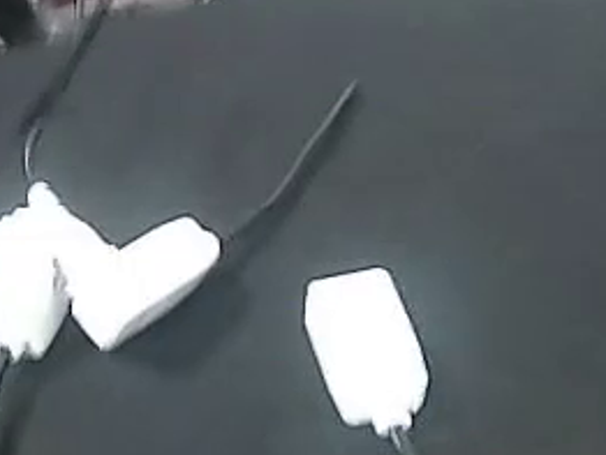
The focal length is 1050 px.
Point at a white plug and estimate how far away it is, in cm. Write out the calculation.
Position in the image: (361, 331)
Edge pixels: (321, 367), (416, 336)
Size in the image = √((416 - 321)² + (367 - 336)²) = 100 px
Real size ≈ 3.2 cm
Distance from the camera = focal length · real size / size in the image = 1050 · 3.2 / 100 = 33.6 cm
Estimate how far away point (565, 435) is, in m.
0.323
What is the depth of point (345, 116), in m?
0.410
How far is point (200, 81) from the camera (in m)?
0.424
